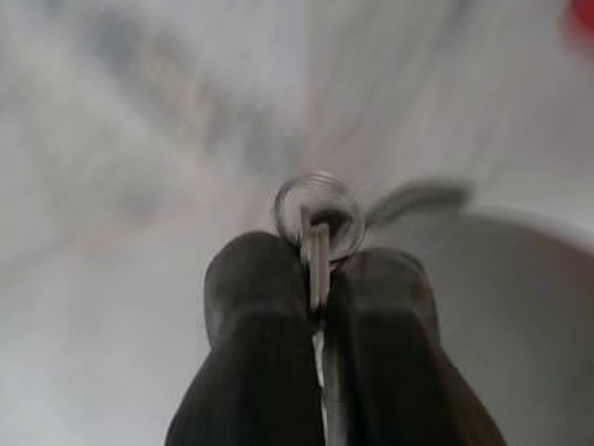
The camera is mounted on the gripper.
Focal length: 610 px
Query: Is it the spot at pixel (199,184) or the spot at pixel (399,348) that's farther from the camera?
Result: The spot at pixel (199,184).
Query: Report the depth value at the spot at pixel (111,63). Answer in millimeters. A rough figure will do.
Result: 634 mm.
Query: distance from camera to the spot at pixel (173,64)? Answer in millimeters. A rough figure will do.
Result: 636 mm.
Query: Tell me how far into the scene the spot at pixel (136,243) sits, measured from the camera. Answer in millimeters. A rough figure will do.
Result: 626 mm.
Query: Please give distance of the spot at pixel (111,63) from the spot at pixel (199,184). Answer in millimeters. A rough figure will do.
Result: 158 mm.
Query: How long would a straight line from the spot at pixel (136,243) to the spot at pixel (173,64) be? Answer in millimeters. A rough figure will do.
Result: 192 mm.
